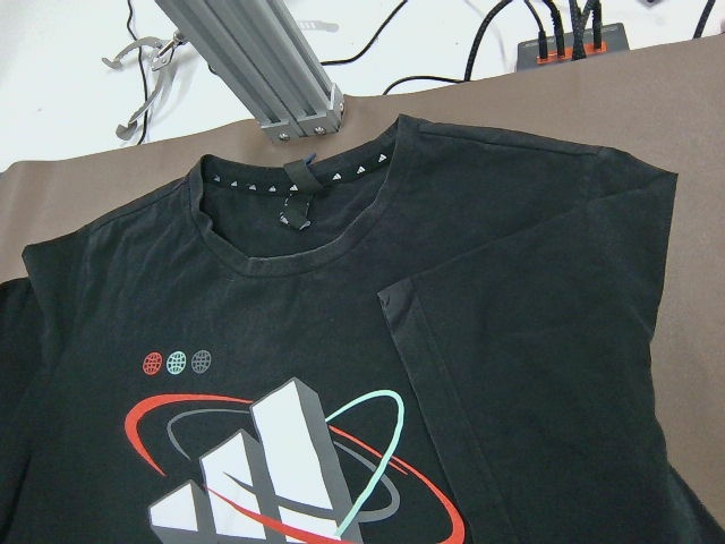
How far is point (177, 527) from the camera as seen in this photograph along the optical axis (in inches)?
13.86

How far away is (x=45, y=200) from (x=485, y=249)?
1.505ft

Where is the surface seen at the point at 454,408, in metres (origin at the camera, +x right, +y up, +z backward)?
(0.055, -0.083, -0.314)

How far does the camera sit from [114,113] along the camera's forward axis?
736 mm

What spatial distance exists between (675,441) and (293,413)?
0.225m

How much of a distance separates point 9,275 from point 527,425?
50.2cm

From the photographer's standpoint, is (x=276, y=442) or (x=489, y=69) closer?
(x=276, y=442)

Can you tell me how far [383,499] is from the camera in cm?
31.2

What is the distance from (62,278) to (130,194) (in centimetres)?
9.7

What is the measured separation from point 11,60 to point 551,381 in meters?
1.028

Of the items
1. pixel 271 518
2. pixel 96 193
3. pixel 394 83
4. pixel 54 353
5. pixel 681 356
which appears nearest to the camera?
pixel 681 356

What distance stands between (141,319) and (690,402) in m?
0.389

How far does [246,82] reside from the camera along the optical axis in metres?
0.383

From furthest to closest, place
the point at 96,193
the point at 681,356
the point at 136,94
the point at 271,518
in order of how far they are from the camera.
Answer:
the point at 136,94
the point at 96,193
the point at 271,518
the point at 681,356

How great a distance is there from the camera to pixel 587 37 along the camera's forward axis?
18.18 inches

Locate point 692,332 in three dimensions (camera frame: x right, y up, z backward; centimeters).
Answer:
(17.9, -3.4, -28.5)

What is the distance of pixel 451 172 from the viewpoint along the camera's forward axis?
0.375 meters

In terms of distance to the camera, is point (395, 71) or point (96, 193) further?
point (395, 71)

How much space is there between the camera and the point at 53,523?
1.264 ft

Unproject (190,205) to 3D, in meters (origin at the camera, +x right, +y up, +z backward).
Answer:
(-0.148, 0.055, -0.449)

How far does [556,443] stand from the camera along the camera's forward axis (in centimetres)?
28.4

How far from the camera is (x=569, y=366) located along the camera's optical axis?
295 millimetres

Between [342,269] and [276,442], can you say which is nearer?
[276,442]
